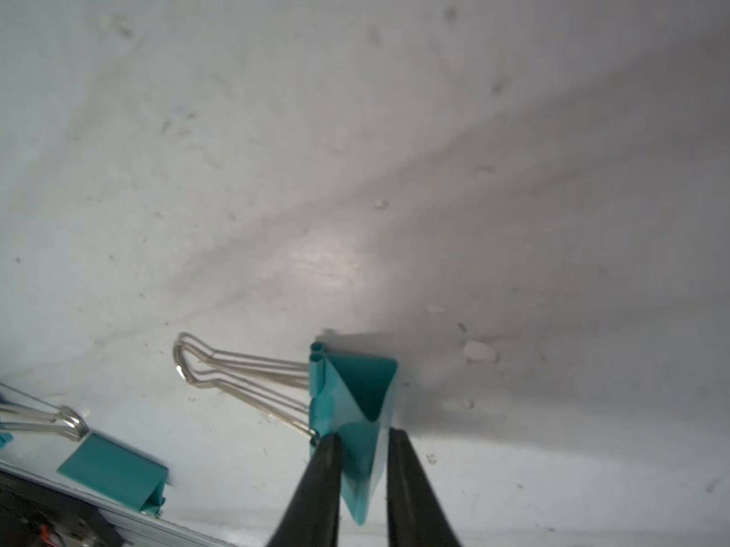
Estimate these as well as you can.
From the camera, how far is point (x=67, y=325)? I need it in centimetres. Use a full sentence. The range from the camera to point (x=67, y=325) is 12.0 centimetres.
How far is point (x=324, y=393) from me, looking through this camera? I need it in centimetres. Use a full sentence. Point (x=324, y=393) appears at a camera distance of 9.2 centimetres.
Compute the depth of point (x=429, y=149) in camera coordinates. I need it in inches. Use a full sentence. The depth of point (x=429, y=149) is 2.3 inches.
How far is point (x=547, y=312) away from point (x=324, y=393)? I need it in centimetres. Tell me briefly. Straight-line distance, point (x=547, y=312) to point (x=324, y=393): 6.3 centimetres.
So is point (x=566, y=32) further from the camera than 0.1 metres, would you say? no
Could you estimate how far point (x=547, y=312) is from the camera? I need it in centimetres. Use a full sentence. From the lens, point (x=547, y=312) is about 6.8 centimetres away.
